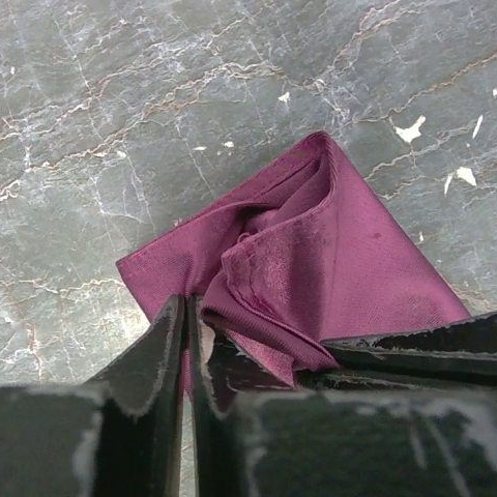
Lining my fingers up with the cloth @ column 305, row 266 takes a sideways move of 33 mm right.
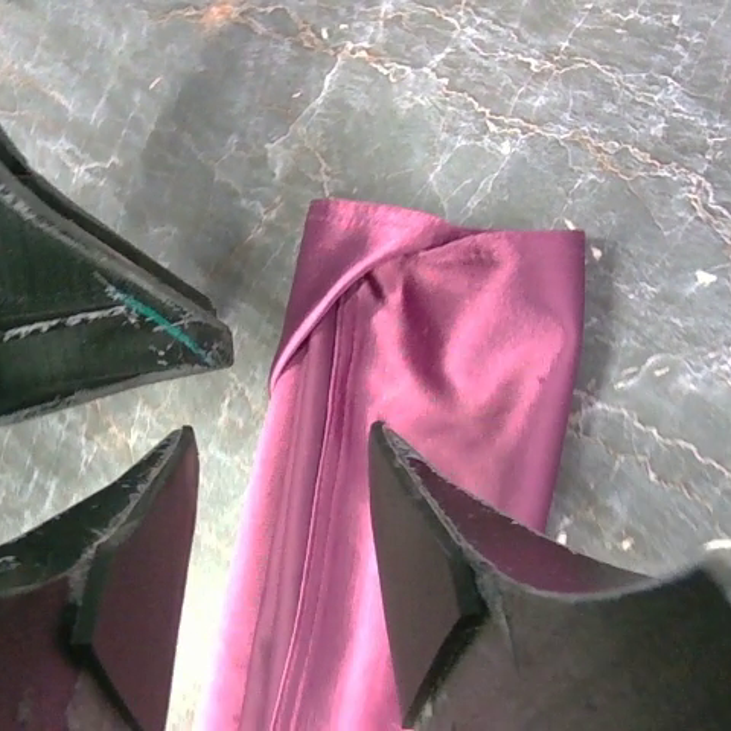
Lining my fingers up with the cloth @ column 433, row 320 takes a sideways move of 43 mm right.
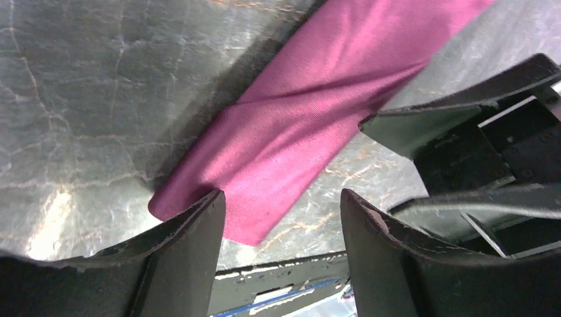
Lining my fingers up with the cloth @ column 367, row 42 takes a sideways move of 49 mm right.
